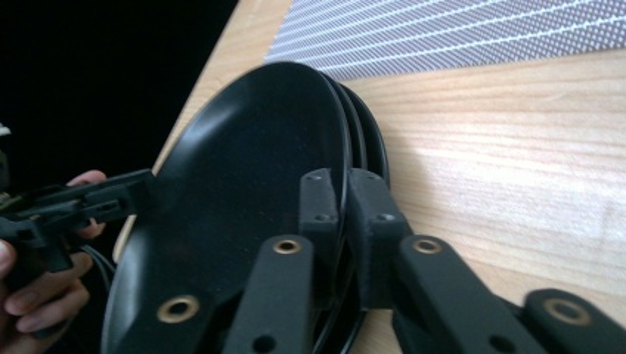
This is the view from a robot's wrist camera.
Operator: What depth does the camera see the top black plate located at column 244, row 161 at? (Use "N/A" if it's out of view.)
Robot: ~22.3 cm
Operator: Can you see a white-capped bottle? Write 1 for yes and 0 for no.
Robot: 0
